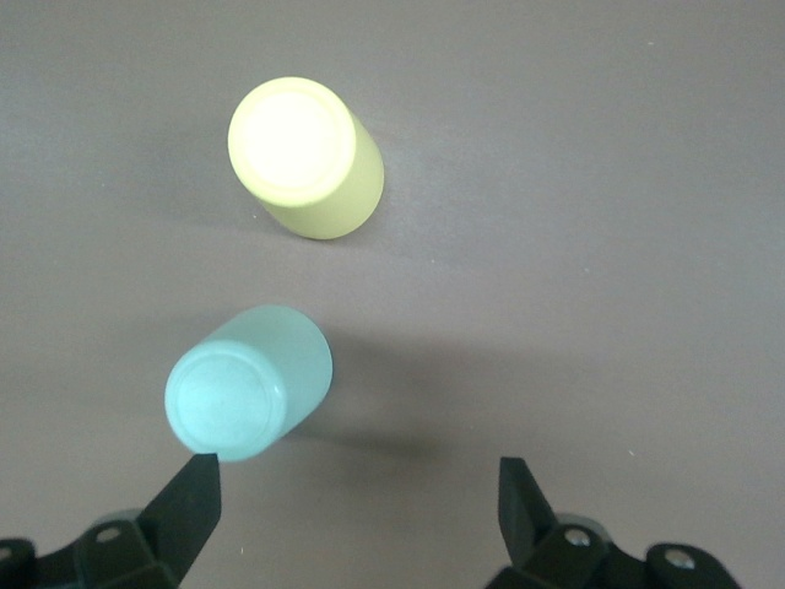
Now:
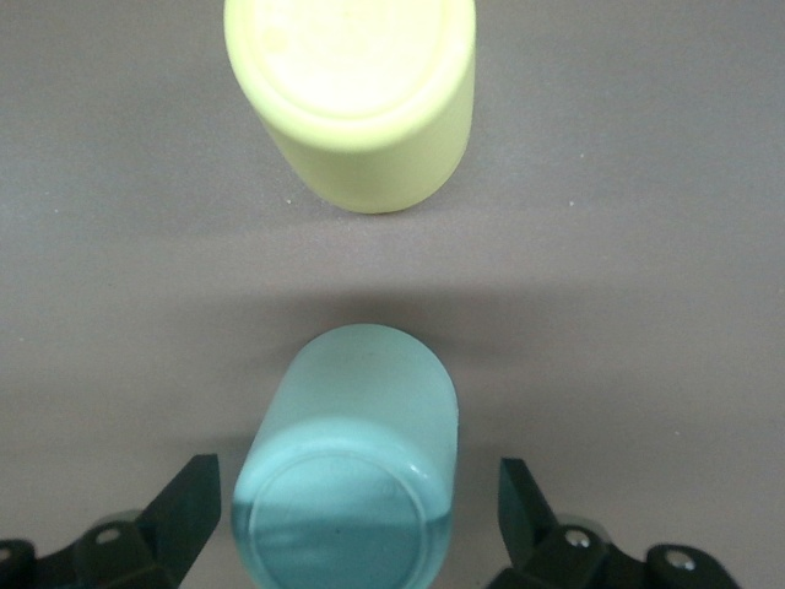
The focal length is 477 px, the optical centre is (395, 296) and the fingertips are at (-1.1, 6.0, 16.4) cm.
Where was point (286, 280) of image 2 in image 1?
[241, 266]
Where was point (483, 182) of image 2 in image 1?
[381, 234]
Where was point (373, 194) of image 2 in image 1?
[304, 228]
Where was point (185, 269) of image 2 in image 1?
[177, 243]
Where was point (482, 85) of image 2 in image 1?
[392, 175]
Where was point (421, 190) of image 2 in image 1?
[337, 231]
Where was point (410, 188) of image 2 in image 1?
[324, 229]
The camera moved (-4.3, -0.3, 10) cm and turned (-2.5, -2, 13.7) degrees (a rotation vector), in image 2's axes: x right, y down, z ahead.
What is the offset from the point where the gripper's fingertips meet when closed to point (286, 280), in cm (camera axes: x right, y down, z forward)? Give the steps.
Same point in image 1: (241, 266)
Lens distortion: small
Without the rotation = (241, 266) rotated by (2.5, 2, -13.7) degrees = (254, 281)
Parallax in x = 254 − 286 = -32 px
Pixels from centre = 254 − 395 = -141 px
Depth = (focal length × move right − pixels from centre × move ahead) ÷ parallax = (477 × (-4.3) − (-141) × 10) ÷ (-32) = (-2051.1 − (-1410)) ÷ (-32) = -641.1 ÷ (-32) = 20.0 cm
Right of the camera = (x − centre x) × depth ÷ focal length = (286 − 395) × 20.0 ÷ 477 = -4.6 cm
Down from the camera = (y − centre y) × depth ÷ focal length = (280 − 296) × 20.0 ÷ 477 = -0.7 cm
From the fingertips = (right, down, depth) − fingertips = (-4.6, -0.7, 20.0) − (-1.1, 6.0, 16.4) = (-3.5, -6.7, 3.6) cm
Between the fingers? no
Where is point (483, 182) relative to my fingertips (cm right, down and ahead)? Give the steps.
Same point in image 1: (381, 234)
Lens distortion: small
Without the rotation = (381, 234) rotated by (2.5, 2, -13.7) degrees = (381, 216)
Parallax in x = 381 − 483 = -102 px
Pixels from centre = 381 − 395 = -14 px
Depth = (focal length × move right − pixels from centre × move ahead) ÷ parallax = (477 × (-4.3) − (-14) × 10) ÷ (-102) = (-2051.1 − (-140)) ÷ (-102) = -1911.1 ÷ (-102) = 18.7 cm
Right of the camera = (x − centre x) × depth ÷ focal length = (483 − 395) × 18.7 ÷ 477 = 3.4 cm
Down from the camera = (y − centre y) × depth ÷ focal length = (182 − 296) × 18.7 ÷ 477 = -4.5 cm
From the fingertips = (right, down, depth) − fingertips = (3.4, -4.5, 18.7) − (-1.1, 6.0, 16.4) = (4.5, -10.5, 2.3) cm
Between the fingers? no
